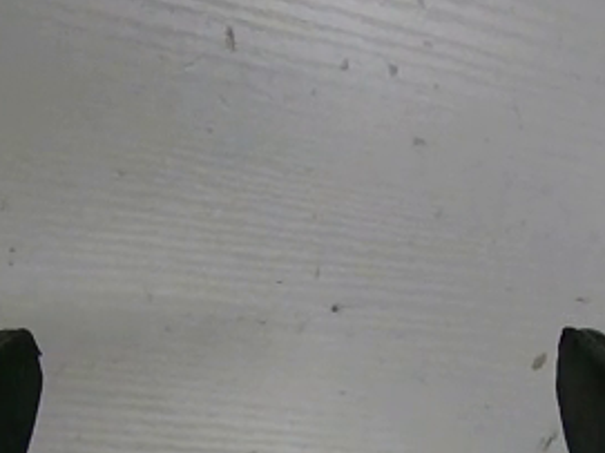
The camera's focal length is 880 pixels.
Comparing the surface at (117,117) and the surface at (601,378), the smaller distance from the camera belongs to the surface at (601,378).
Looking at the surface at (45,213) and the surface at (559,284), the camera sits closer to the surface at (45,213).
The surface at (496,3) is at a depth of 23.1 centimeters.
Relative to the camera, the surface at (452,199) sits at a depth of 23.5 centimeters.
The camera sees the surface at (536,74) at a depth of 23.9 centimeters.
